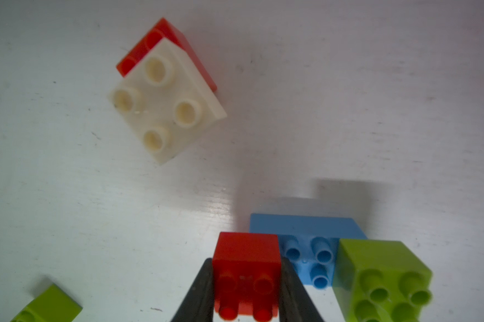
What lateral offset separates the white lego brick at pixel x=163, y=98 from the gripper's fingertips in inches? -> left: 1.2 inches
What lateral offset separates the lime-green brick at pixel x=381, y=279 from the gripper's fingertips in inches? -> right: 2.3 inches
how far in front of the tool tip is the white lego brick at pixel x=163, y=98, along the approach
In inches, please. -> 0.4 inches
How big a vertical shift, in the end effector's frame, aims the gripper at the white lego brick at pixel x=163, y=98 in inches? -> up: 3.0 inches
